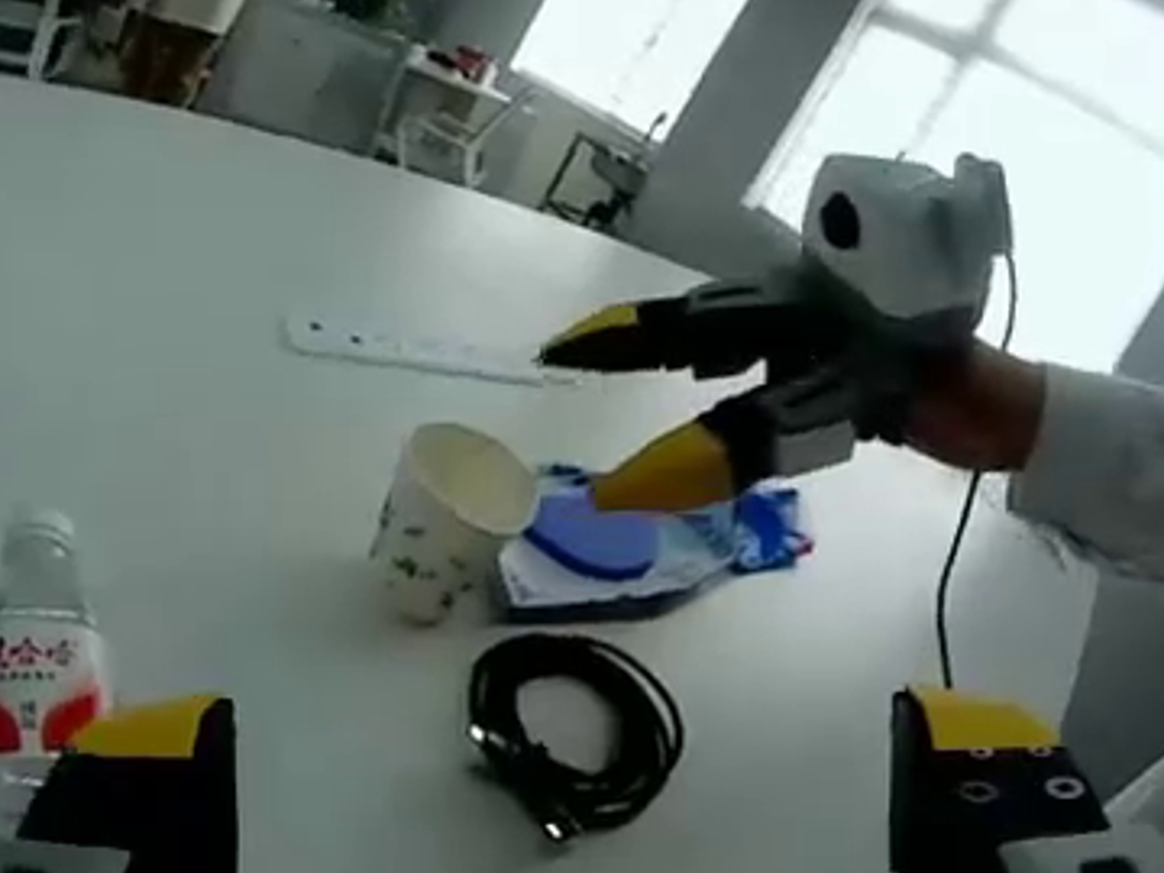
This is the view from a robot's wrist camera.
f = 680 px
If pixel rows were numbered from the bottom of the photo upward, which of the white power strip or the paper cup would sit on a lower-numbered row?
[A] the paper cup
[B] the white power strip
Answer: [A] the paper cup
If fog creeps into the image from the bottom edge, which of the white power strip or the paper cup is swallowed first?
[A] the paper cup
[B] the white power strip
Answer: [A] the paper cup
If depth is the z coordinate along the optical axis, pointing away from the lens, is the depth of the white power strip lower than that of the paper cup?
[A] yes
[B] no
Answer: [B] no
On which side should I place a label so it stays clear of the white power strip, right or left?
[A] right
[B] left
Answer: [A] right
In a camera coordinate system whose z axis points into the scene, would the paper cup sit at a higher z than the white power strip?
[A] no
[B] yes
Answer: [A] no
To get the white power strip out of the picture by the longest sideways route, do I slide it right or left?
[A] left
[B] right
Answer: [B] right
